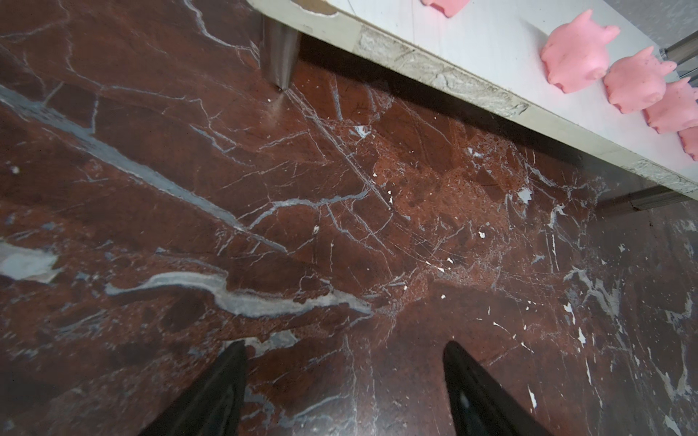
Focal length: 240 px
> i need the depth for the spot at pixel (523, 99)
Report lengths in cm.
Approx. 15.1 centimetres
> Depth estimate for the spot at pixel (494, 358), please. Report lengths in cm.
Approx. 17.2 centimetres
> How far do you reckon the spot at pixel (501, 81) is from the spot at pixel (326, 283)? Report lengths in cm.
Approx. 15.1 centimetres
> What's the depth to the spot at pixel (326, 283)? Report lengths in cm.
Approx. 14.1 centimetres
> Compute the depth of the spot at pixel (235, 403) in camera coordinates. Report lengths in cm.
Approx. 8.5 centimetres
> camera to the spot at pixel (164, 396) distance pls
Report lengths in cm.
Approx. 10.3 centimetres
